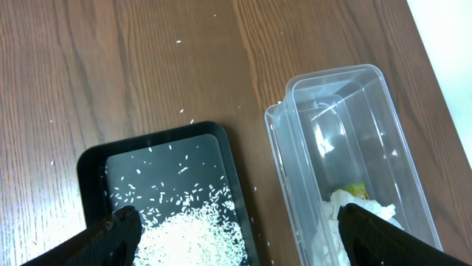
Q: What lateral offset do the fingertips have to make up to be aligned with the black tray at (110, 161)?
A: Maybe 17.2cm left.
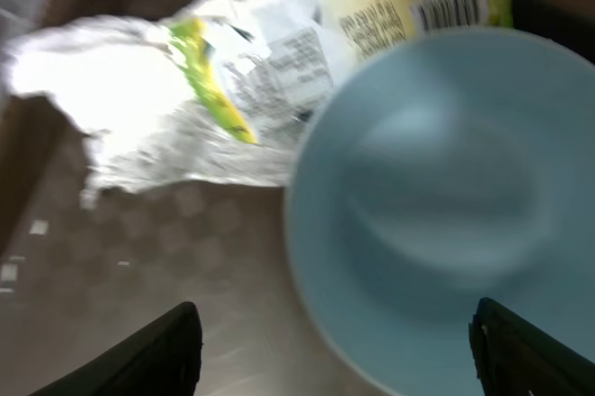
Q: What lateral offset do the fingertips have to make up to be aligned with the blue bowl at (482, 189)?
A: Maybe 6.6cm right.
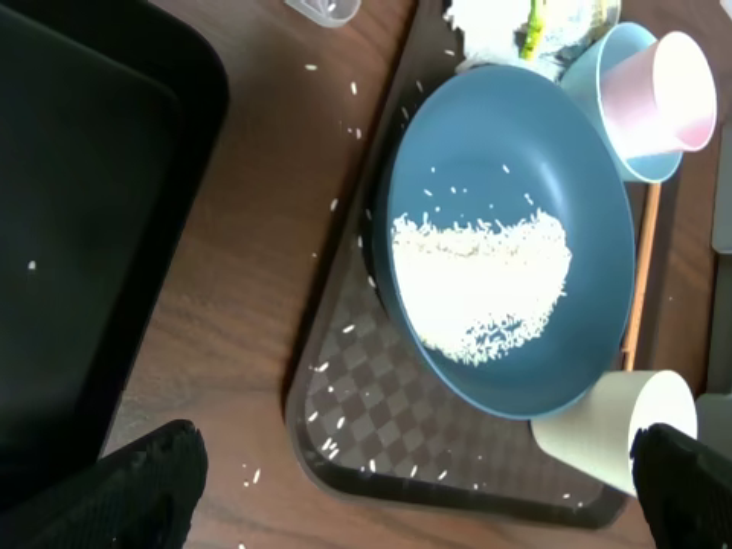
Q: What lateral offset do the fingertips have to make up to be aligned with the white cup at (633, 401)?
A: Maybe 12.3cm right.
